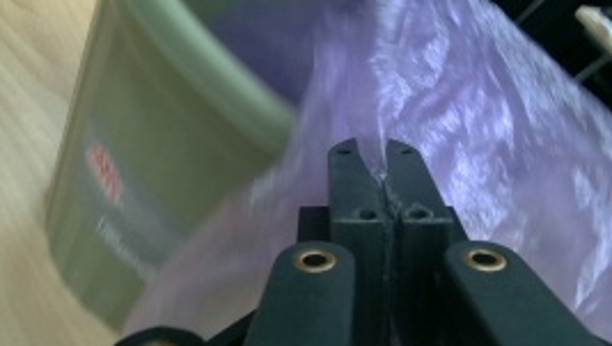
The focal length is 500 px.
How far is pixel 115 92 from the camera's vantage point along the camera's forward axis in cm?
17.6

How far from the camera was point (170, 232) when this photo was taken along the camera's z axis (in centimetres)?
19.6

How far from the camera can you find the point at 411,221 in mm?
77

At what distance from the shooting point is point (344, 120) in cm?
11.9

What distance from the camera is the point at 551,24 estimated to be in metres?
1.870

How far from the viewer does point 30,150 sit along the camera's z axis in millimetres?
303

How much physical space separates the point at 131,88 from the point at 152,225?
58 millimetres

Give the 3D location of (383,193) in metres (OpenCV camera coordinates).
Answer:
(0.014, 0.004, 0.088)

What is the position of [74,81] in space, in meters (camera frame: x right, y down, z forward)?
(-0.160, -0.064, 0.348)

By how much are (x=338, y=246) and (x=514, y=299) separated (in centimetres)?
2.4

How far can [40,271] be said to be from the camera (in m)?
0.269

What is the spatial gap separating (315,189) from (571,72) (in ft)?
6.800

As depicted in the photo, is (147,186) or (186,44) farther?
(147,186)

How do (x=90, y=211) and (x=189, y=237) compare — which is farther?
(x=90, y=211)

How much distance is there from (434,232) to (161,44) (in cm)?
9.0

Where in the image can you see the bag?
[484,140]

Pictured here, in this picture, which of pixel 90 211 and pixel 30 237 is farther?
pixel 30 237

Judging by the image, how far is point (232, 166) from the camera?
162mm
